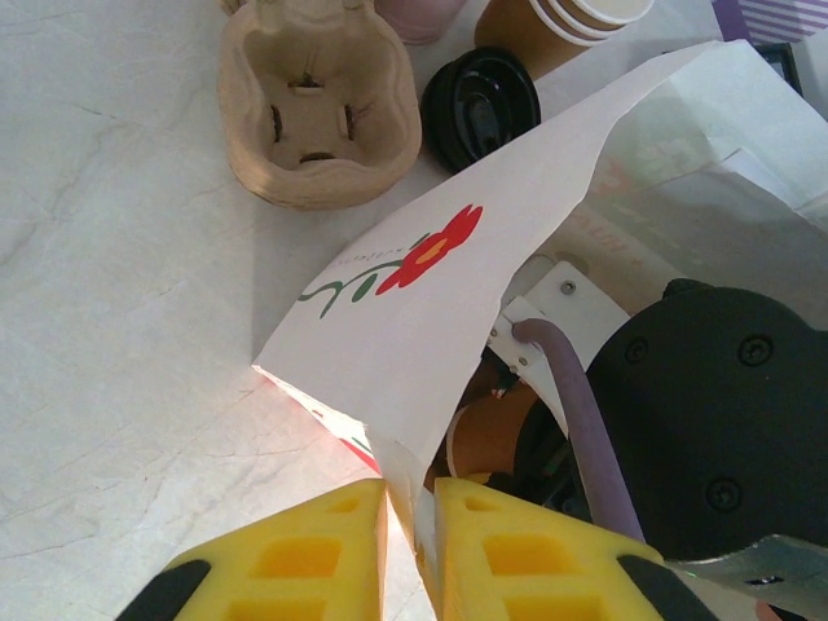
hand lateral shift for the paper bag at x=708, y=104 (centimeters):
8 to the right
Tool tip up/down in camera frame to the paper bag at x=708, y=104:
up
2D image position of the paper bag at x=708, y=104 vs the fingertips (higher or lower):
higher
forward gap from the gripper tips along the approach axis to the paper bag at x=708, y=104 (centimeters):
7
